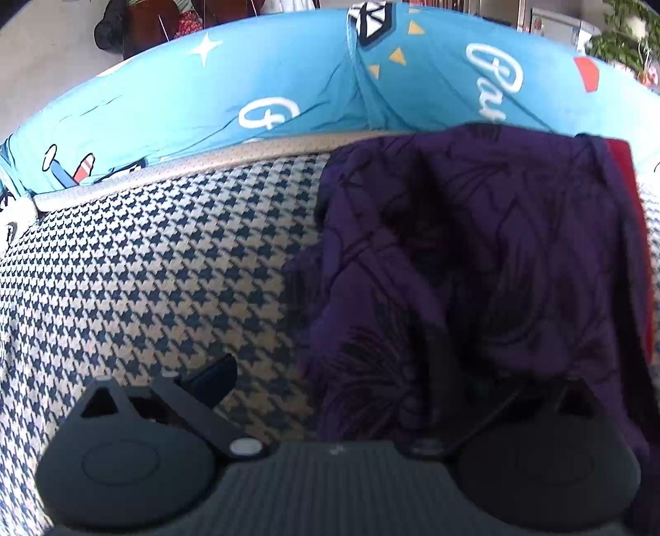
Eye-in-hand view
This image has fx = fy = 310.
Point <224, 68> nearer to the lens than point <167, 318>?
Nope
Point <185, 96> nearer to the lens than point <161, 326>?
Nope
Point <540, 92> nearer to the lens than point <276, 265>?
Nope
